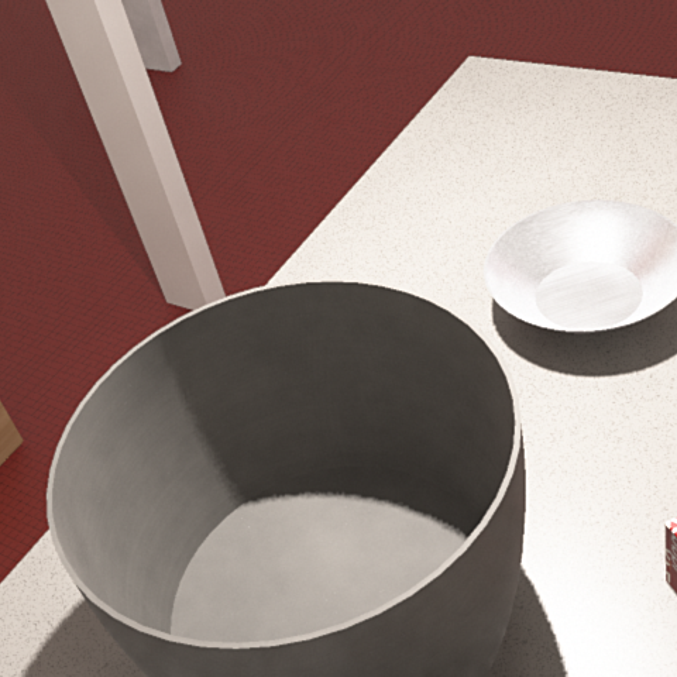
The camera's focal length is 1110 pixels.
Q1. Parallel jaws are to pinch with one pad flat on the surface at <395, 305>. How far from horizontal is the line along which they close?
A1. Approximately 1 deg.

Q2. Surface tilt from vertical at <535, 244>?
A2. Approximately 47 deg.

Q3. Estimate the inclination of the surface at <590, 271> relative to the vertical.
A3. Approximately 90 deg.

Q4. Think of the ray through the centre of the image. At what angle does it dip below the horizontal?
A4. Approximately 41 deg.

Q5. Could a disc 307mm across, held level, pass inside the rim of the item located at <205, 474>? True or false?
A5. False.

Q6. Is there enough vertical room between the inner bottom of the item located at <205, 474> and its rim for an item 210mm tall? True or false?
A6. False.

